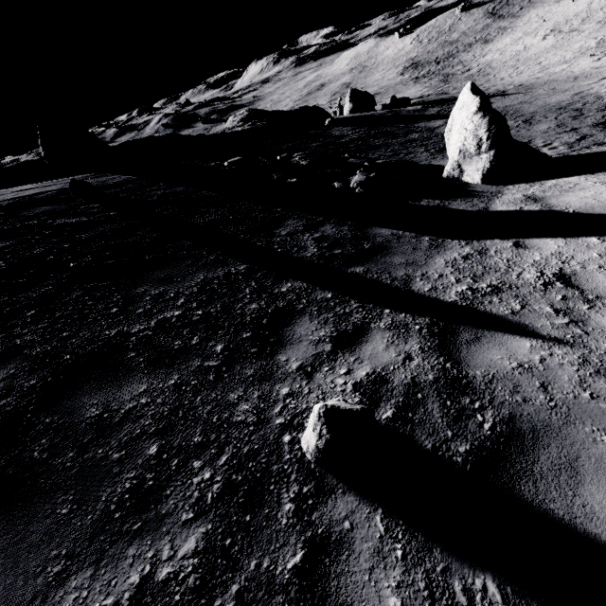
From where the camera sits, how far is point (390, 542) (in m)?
2.01

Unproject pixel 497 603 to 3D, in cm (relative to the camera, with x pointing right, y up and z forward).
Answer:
(111, -172, 173)

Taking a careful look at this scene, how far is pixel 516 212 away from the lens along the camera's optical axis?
677 cm

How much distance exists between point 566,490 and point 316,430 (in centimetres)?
182

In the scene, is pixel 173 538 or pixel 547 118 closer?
pixel 173 538

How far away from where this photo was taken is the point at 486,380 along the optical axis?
303 centimetres

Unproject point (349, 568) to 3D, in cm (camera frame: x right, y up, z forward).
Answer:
(30, -168, 192)

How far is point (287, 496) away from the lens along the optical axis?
7.58 ft

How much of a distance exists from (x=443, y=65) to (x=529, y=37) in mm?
16353

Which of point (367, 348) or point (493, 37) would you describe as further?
point (493, 37)

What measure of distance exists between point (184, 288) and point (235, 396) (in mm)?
2464

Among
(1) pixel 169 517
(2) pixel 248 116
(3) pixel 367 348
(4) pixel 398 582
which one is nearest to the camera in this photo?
(4) pixel 398 582

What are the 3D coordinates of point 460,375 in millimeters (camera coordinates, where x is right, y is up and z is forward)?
(1620, -744, 3113)

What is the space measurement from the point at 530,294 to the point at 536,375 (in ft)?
5.60

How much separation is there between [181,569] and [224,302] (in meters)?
3.14

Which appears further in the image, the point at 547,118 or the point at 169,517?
the point at 547,118

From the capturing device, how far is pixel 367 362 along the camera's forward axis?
3418 millimetres

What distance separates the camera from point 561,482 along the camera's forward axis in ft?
7.25

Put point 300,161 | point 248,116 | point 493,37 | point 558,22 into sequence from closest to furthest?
point 300,161
point 248,116
point 558,22
point 493,37

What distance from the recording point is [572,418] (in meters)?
2.61

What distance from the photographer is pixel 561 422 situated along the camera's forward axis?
2.59 meters

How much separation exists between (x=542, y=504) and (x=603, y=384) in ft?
5.00

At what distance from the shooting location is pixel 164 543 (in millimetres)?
2086
